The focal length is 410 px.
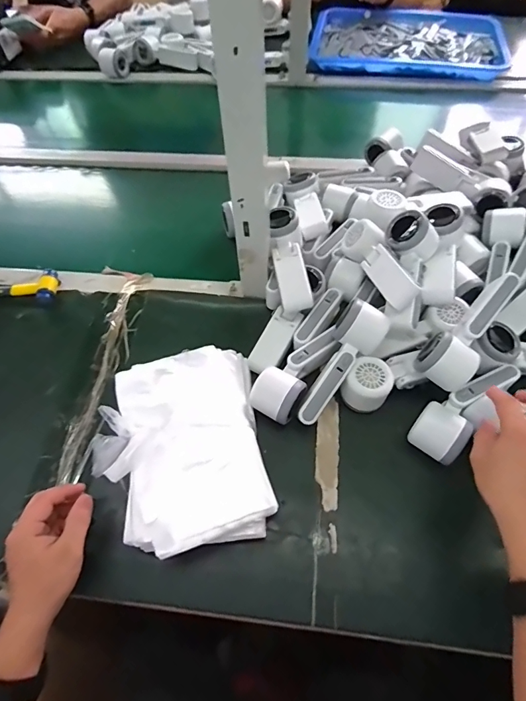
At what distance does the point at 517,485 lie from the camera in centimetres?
35.7

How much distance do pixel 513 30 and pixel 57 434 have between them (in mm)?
1716

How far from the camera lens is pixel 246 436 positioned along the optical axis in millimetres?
470

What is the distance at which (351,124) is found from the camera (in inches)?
42.39

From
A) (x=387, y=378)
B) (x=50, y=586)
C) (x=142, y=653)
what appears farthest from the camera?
(x=142, y=653)

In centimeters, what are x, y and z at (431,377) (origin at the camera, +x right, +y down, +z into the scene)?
(20.6, 3.3, 50.0)

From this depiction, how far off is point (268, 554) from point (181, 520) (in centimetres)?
10.5

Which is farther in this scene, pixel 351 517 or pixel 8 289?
pixel 8 289

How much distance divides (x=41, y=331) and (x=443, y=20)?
1.29 metres

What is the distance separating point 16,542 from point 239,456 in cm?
23.1

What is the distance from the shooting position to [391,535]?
458 millimetres

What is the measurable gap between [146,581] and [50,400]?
0.27 meters

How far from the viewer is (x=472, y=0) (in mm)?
1264

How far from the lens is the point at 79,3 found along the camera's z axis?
1149 millimetres

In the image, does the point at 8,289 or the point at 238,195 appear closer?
the point at 238,195

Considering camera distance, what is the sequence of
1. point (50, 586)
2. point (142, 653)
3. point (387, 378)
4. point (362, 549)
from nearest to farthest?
point (50, 586) < point (362, 549) < point (387, 378) < point (142, 653)

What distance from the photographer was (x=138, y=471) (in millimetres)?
439

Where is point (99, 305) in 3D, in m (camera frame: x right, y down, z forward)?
(-0.256, -0.071, 0.638)

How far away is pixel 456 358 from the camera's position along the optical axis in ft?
1.59

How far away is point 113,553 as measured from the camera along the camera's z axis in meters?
0.45

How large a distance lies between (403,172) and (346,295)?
0.31 metres

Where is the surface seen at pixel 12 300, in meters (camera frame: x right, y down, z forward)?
(-0.392, -0.078, 0.640)

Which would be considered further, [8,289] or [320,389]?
[8,289]
